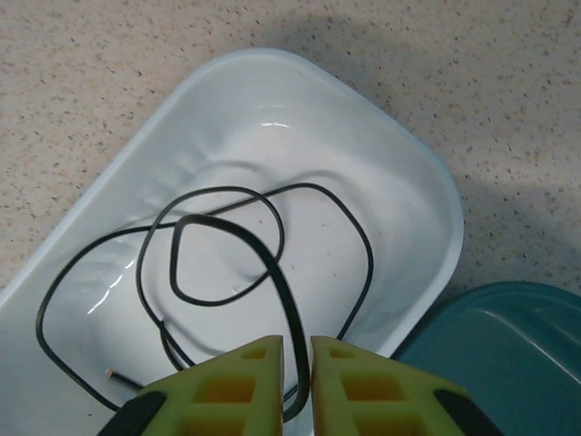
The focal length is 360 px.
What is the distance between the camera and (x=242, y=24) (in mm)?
257

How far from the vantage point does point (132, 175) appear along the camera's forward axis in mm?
192

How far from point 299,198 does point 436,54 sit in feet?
0.444

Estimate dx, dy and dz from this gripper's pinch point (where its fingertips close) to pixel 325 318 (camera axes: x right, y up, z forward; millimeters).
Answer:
(19, -25, 126)

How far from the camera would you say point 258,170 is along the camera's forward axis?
0.236 m

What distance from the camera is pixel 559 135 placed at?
8.75 inches

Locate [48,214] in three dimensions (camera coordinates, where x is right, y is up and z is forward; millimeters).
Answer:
(-175, 5, 254)

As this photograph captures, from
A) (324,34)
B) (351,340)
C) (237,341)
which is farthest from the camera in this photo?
(324,34)

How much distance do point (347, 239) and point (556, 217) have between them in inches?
5.08

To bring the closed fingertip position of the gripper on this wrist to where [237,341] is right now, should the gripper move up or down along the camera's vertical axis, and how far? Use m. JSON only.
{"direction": "down", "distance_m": 0.041}

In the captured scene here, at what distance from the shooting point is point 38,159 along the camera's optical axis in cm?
26.1

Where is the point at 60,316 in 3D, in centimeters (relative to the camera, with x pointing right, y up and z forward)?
(-13.5, -5.6, 20.6)

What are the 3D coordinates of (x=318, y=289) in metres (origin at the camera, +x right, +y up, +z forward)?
(0.016, -0.042, 0.222)

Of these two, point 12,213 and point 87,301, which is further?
point 12,213

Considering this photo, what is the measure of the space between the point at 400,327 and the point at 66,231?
0.170m

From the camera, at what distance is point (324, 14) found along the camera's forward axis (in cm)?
25.1

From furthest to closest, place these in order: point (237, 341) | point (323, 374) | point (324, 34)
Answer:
point (324, 34) → point (237, 341) → point (323, 374)

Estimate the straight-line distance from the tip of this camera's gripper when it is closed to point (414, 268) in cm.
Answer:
11.1

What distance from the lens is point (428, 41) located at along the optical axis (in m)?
0.240

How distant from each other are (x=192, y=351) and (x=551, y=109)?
277 mm

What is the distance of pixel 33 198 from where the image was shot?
0.257 metres

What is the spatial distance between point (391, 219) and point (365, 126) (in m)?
0.059

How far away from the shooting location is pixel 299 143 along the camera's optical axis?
23.0 cm

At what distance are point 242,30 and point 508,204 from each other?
0.217 m

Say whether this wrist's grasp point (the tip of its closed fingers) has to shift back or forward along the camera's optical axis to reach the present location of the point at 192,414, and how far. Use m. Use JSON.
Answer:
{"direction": "back", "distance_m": 0.034}

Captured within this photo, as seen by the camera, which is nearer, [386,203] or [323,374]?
[323,374]

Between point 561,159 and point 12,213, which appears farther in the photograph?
point 12,213
